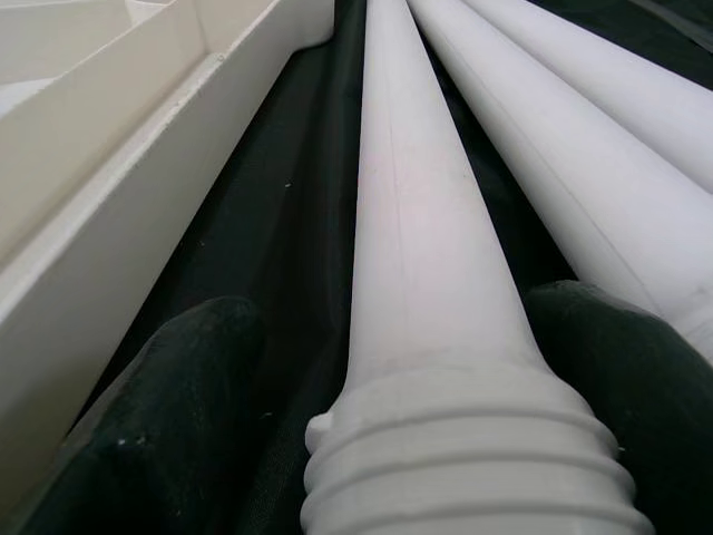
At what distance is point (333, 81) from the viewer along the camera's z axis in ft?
0.785

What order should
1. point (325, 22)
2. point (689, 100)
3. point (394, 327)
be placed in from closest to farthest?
point (394, 327), point (689, 100), point (325, 22)

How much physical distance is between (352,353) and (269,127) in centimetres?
14.3

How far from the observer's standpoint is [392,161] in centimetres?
12.6

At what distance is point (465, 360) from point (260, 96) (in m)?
0.178

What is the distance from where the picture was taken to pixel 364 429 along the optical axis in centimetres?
6.1

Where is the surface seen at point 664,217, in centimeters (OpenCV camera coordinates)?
(6.9, -1.0, 10.1)

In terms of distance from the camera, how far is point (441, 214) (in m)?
0.103

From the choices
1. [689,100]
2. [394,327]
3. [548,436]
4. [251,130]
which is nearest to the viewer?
[548,436]

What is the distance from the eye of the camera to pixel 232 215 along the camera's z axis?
15.7cm

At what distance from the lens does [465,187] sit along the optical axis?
0.116m

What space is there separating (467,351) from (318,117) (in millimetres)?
164

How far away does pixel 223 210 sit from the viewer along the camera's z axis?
15.6 centimetres

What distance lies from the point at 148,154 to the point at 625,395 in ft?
0.381

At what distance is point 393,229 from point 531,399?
0.165ft

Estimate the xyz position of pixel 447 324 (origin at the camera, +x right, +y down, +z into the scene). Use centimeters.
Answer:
(1.6, 1.1, 7.8)

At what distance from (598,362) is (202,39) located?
25.5 centimetres

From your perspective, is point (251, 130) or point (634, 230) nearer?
point (634, 230)

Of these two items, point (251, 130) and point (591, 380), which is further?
point (251, 130)

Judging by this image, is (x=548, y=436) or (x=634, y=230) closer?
(x=548, y=436)

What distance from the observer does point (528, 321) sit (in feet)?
0.286

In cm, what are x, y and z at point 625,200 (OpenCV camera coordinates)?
(6.6, -1.5, 11.0)

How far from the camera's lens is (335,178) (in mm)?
171
